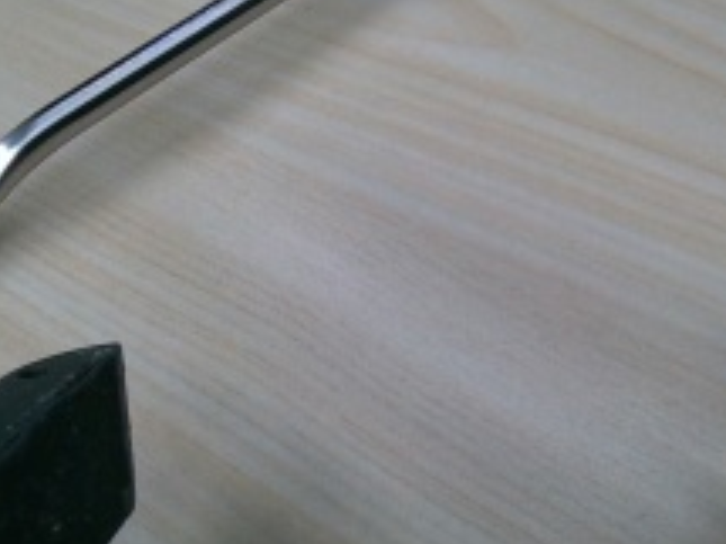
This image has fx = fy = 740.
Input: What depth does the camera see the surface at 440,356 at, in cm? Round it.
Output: 12 cm
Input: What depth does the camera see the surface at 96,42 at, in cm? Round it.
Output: 17 cm
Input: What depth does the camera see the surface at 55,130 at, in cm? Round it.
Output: 15 cm
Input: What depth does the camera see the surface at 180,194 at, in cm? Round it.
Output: 14 cm
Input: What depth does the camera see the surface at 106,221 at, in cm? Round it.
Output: 14 cm
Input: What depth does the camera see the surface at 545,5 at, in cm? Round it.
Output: 16 cm
